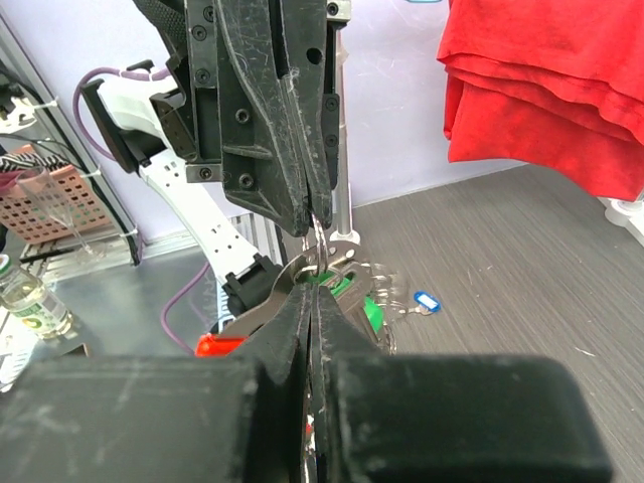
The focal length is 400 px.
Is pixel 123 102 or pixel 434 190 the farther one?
pixel 434 190

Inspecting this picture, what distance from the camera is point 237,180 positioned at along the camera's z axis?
192 millimetres

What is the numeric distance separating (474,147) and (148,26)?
545 millimetres

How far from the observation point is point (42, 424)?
0.031 metres

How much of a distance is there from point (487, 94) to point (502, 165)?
0.310 metres

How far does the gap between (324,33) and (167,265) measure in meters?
0.711

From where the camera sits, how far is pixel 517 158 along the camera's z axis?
648 millimetres

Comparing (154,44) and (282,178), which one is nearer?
(282,178)

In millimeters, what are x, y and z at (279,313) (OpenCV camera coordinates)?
(-11, 19, 112)

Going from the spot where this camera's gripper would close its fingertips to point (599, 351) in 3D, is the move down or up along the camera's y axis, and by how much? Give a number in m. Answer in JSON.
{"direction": "down", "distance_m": 0.127}

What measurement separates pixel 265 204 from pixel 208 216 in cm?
38.0

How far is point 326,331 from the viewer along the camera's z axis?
9.6 centimetres

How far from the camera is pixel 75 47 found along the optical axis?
1.948 ft

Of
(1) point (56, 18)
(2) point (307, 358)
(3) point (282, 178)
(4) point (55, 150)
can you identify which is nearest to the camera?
(2) point (307, 358)

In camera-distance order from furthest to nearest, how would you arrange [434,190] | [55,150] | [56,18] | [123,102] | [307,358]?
[434,190], [55,150], [56,18], [123,102], [307,358]

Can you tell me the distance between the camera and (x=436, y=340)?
1.929 ft

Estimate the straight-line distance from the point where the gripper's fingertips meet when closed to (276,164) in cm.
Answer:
5.1

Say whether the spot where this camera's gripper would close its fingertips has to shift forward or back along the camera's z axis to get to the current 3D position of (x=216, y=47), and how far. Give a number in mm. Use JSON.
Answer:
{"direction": "forward", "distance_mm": 27}

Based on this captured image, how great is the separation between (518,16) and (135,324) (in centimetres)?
75.0

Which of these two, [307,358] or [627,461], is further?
[627,461]

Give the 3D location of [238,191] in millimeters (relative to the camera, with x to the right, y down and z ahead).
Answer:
(-38, -26, 192)

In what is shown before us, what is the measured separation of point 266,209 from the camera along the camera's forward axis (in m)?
0.170

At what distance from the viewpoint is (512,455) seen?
30 mm

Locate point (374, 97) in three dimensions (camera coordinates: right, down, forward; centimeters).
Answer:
(11.1, -28.3, 75.0)

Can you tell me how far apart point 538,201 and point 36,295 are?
0.921 metres

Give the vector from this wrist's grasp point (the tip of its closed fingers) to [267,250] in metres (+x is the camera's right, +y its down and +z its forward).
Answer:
(-0.096, -0.010, 0.636)

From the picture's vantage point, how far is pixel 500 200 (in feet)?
2.578
